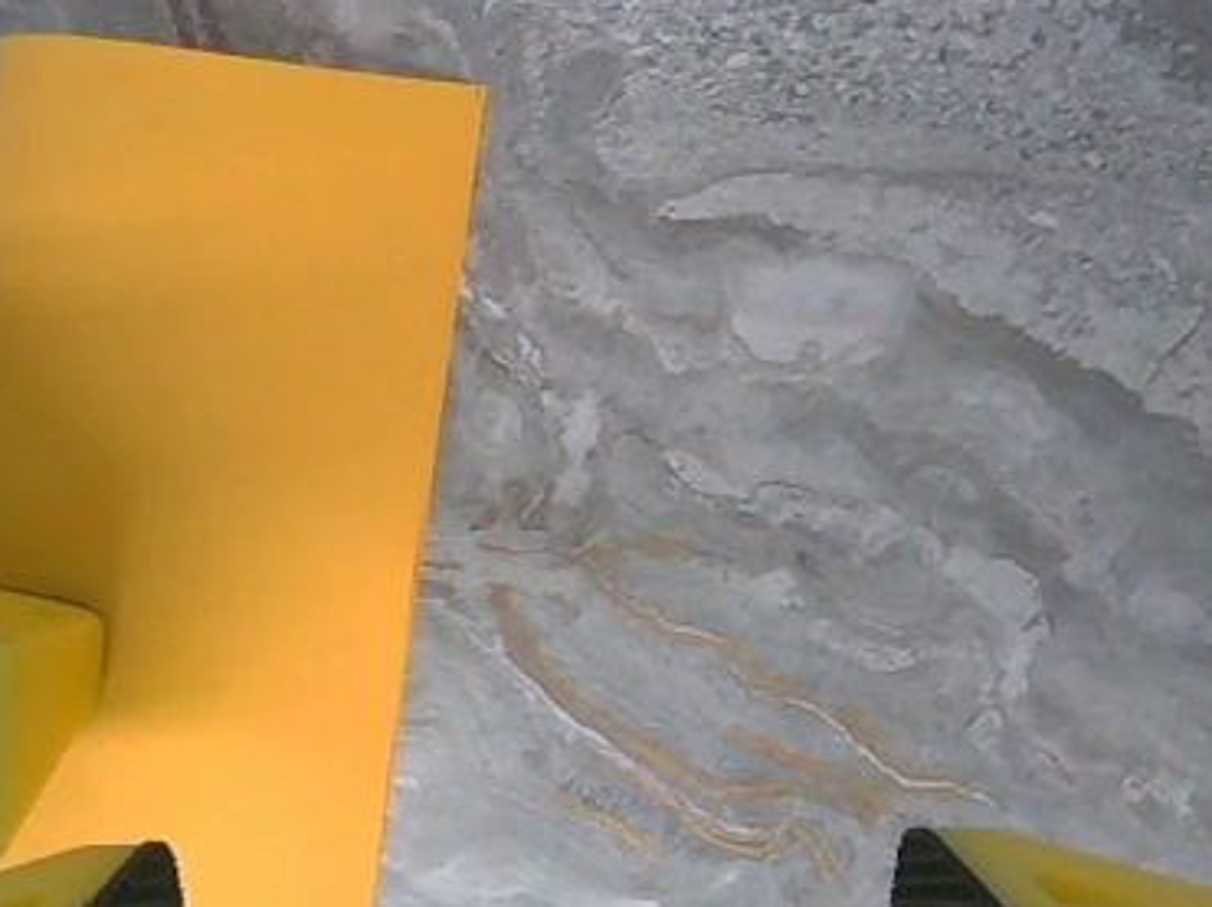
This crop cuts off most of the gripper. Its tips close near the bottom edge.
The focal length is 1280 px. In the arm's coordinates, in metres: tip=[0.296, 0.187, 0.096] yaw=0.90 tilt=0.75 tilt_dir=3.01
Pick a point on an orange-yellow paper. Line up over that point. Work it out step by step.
Orange-yellow paper: at (194, 365)
Going straight down, the gripper lands at: (811, 783)
Offset right in the image ≈ -0.092 m
Offset up in the image ≈ 0.063 m
Image right, in the arm's axes = (cos(yaw), sin(yaw)) = (cos(0.90), sin(0.90)) = (0.622, 0.783)
Image up, in the arm's axes = (-sin(yaw), cos(yaw)) = (-0.783, 0.622)
Move = offset right × image right + offset up × image up = -0.092 × (0.622, 0.783) + 0.063 × (-0.783, 0.622) = (-0.107, -0.033) m
Goal = tip + move = (0.296, 0.187) + (-0.107, -0.033) = (0.189, 0.154) m
Distance to move = √((-0.107)² + (-0.033)²) = 0.112 m
Lined up before moving (within 0.02 m)? 0.112 ≥ 0.02, so no
